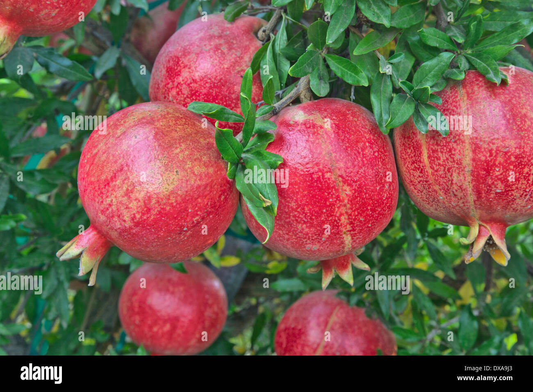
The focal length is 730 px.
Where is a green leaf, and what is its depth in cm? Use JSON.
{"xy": [381, 99], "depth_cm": 42.4}
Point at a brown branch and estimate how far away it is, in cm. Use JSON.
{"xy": [269, 26], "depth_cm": 46.5}
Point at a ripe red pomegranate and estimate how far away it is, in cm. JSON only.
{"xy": [330, 184], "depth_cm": 40.1}
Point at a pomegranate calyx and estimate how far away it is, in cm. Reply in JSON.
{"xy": [339, 267], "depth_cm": 46.1}
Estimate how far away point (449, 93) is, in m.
0.42
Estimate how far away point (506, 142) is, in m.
0.40
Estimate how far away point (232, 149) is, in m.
0.40
